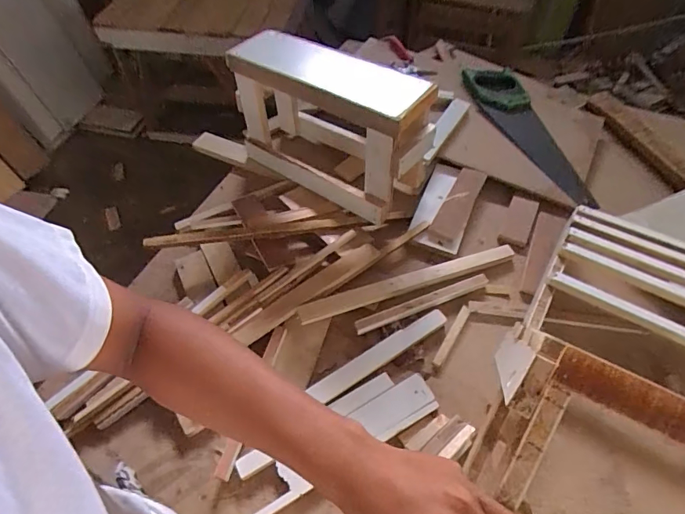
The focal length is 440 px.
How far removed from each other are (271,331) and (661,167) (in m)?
0.863

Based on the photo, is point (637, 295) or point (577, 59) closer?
point (637, 295)

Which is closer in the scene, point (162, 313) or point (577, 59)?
point (162, 313)

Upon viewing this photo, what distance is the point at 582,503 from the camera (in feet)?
1.919

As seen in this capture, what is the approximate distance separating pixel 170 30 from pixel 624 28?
1.969 meters

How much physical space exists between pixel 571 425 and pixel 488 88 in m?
0.719

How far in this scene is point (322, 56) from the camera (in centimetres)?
81.3

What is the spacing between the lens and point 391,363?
27.50 inches

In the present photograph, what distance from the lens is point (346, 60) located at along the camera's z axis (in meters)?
0.793

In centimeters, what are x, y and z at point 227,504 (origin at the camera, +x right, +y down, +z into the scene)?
(-15.6, 33.8, 59.4)

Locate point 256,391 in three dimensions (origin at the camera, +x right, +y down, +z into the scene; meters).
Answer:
(-0.071, 0.112, 0.363)

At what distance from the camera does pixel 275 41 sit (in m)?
0.836

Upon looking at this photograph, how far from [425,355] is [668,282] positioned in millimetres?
375

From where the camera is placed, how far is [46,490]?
0.281 meters

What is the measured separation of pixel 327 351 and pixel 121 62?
2.312 meters

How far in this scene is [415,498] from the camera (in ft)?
1.018

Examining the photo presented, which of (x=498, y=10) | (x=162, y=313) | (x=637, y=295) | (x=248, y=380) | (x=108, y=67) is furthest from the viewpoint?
(x=108, y=67)

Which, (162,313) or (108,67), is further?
(108,67)

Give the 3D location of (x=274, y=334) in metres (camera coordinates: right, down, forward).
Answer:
(-0.111, 0.126, 0.714)

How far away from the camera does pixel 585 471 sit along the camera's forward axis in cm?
60.7

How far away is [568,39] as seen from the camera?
2.025 m

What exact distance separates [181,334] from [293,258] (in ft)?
1.371

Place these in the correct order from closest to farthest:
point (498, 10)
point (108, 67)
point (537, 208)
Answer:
point (537, 208) < point (498, 10) < point (108, 67)
